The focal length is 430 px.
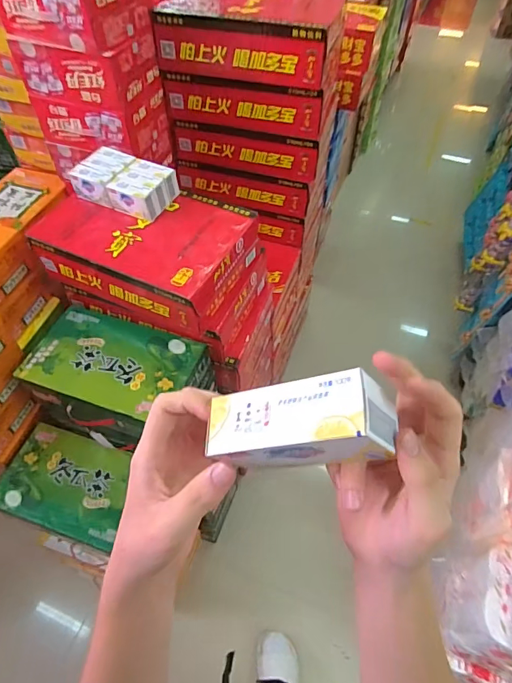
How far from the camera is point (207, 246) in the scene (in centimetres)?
85.9

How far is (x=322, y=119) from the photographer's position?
3.533ft

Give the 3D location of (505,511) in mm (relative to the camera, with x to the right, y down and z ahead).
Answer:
(486, 332, 840)

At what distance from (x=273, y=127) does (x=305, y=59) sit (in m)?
0.18

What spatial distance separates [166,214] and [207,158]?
39.6 centimetres

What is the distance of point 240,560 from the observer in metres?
1.30

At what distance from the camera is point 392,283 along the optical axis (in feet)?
9.07

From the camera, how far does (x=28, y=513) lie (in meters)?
0.94

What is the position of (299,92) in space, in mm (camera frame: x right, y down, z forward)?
(101, -581, 1006)

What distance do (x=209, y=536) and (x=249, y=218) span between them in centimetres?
97.5

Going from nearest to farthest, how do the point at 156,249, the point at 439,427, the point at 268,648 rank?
the point at 439,427
the point at 156,249
the point at 268,648

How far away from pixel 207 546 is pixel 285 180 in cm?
111.4

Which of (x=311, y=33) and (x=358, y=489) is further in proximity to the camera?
(x=311, y=33)

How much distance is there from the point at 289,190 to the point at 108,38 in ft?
1.80

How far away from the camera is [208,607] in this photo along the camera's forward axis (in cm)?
127.0

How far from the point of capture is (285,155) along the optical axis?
1139 millimetres

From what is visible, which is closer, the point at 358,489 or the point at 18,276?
the point at 358,489

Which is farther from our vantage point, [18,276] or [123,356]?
[18,276]

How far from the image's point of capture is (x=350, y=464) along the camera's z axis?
0.26 metres

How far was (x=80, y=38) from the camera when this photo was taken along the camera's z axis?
89.2 cm

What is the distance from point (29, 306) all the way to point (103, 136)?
0.46 m

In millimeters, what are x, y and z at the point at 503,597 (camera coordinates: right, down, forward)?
(452, 467, 787)

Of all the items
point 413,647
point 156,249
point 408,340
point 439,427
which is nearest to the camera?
point 439,427
